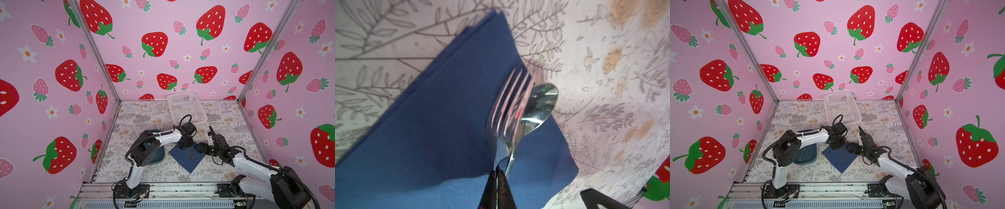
depth at the spot at pixel (596, 112) ... 12.6 cm
depth reading for the spot at pixel (443, 50) ... 6.0 cm
camera proximity the spot at pixel (614, 33) vs the spot at pixel (422, 81) ... The spot at pixel (422, 81)
camera range to the fork @ (505, 101) ... 7.7 cm
depth reading for the spot at pixel (362, 174) ... 6.8 cm
distance between the fork @ (505, 101) and the spot at pixel (596, 112) ... 11.3 cm
range the spot at pixel (432, 92) to the spot at pixel (443, 50) ... 2.2 cm
